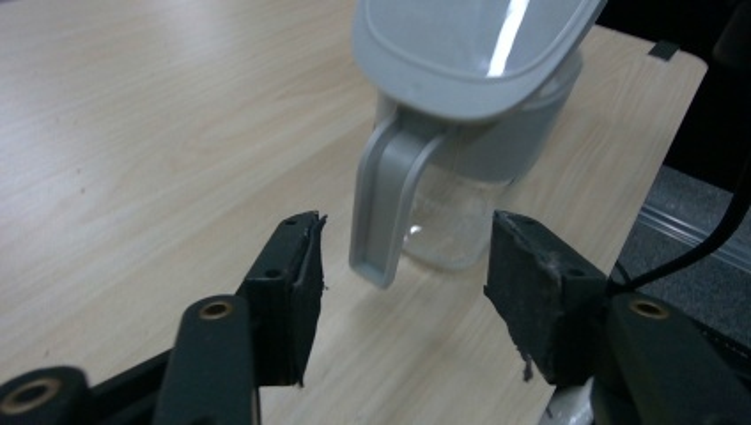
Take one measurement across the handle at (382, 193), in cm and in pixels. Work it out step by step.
Actual size: about 2.2 cm
Endpoints: (357, 184), (411, 205)
Apparent size = sqrt((411 - 357)^2 + (205 - 184)^2) = 58 px
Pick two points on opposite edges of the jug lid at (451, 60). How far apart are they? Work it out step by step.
Actual size: about 6.8 cm
Endpoints: (356, 60), (562, 60)
Apparent size = 562 - 356 = 206 px
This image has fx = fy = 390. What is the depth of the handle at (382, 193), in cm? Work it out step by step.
Distance = focal length * actual size / apparent size = 390 * 2.2 / 58 = 14.8 cm
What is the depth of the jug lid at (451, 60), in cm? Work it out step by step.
Distance = focal length * actual size / apparent size = 390 * 6.8 / 206 = 12.9 cm
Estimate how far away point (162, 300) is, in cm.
18.9
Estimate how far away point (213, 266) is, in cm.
20.4
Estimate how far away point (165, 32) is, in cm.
37.4
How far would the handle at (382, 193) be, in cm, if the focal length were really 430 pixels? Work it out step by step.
Distance = focal length * actual size / apparent size = 430 * 2.2 / 58 = 16.3 cm
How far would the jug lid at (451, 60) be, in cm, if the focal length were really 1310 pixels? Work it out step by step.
Distance = focal length * actual size / apparent size = 1310 * 6.8 / 206 = 43.2 cm
